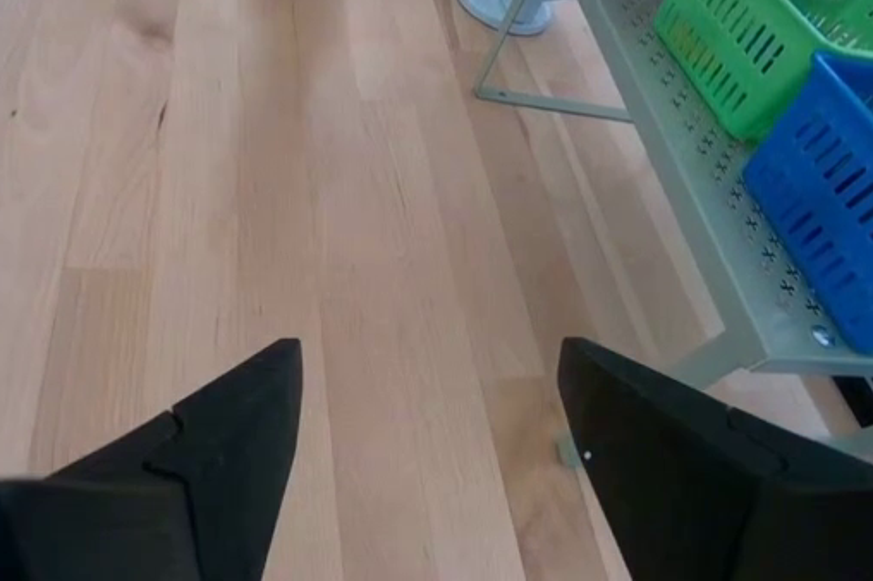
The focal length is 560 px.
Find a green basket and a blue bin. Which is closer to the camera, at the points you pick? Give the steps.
Green basket: pixel (750, 14), depth ~ 24.8 cm
Blue bin: pixel (844, 193), depth ~ 20.4 cm
Depths: 20.4 < 24.8
Closer to the camera: blue bin
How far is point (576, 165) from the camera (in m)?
0.471
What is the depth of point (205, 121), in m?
0.390
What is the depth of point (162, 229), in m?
0.336
